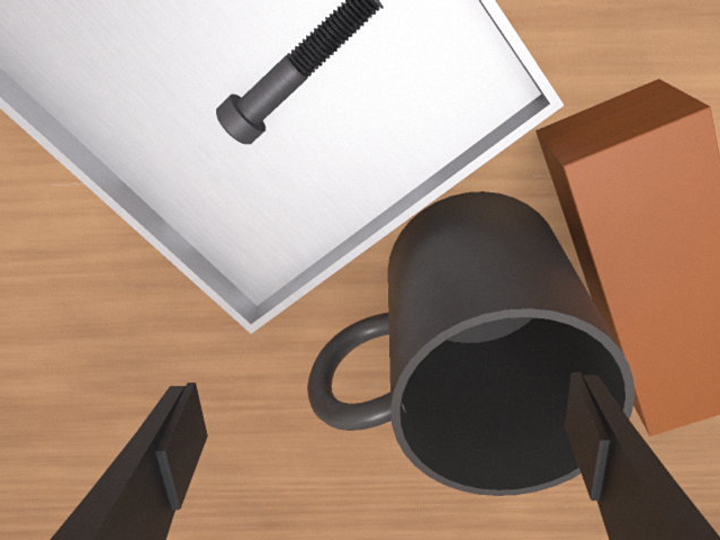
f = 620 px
Operator: Based on this photo, what's the distance between the mug near <486, 371> and the tray near <313, 152>? Tell me briefly.
Robot: It comes to 0.125 m.
Operator: How long would a straight line from the spot at pixel <53, 51> to the block near <659, 250> be? Tell me briefly.
Robot: 0.243 m or so.
Operator: I'd like to know the distance between the bolt near <293, 71> and the spot at pixel <412, 338>. Tell me briefly.
Robot: 0.107 m or so.
Operator: i need the depth for the tray near <313, 152>
Tell me briefly.
Robot: Roughly 0.259 m from the viewpoint.
Operator: Looking at this photo, what's the depth of the bolt near <293, 71>? Tell me briefly.
Robot: Depth: 0.229 m.
Operator: Along the viewing direction, how far away is the mug near <486, 371>? Tell me briefly.
Robot: It's roughly 0.282 m from the lens.
Operator: distance camera the block near <659, 250>
Tell me briefly.
Robot: 0.230 m.
Operator: From the camera's point of view, is the spot at pixel <257, 162> more than 0.1 m away? Yes or no?
Robot: yes
